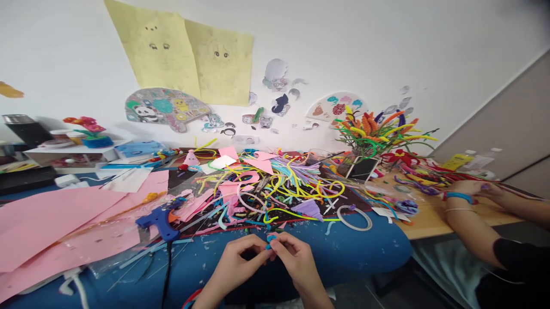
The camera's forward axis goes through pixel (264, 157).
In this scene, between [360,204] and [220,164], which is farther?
[220,164]

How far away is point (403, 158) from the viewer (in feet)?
2.070

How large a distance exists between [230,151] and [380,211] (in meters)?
0.616

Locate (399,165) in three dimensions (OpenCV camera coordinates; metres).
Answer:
(0.776, 0.062, 0.780)

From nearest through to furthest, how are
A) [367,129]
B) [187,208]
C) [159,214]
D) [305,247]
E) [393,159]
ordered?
[305,247] < [159,214] < [187,208] < [367,129] < [393,159]

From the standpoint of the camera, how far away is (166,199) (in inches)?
15.22

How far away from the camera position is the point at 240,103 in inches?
23.33

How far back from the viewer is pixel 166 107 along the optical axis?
0.557m

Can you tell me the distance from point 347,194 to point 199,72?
793mm

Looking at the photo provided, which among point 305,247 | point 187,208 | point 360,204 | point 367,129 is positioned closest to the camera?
point 305,247

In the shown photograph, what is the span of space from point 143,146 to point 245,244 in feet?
2.099

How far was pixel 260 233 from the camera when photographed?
1.058 ft

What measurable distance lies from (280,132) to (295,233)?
1.881 ft

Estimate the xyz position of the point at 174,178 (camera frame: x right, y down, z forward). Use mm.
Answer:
(-312, 97, 472)

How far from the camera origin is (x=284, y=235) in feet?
0.882

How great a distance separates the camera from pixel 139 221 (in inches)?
11.81

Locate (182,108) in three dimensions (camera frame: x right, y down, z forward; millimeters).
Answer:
(-344, -274, 566)

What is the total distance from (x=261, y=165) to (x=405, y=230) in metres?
0.529

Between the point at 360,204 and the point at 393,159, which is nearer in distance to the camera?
the point at 360,204

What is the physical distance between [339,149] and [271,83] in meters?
0.645

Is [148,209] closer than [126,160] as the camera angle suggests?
Yes

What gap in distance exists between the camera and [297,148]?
0.795 meters

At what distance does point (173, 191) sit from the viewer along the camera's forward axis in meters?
0.424
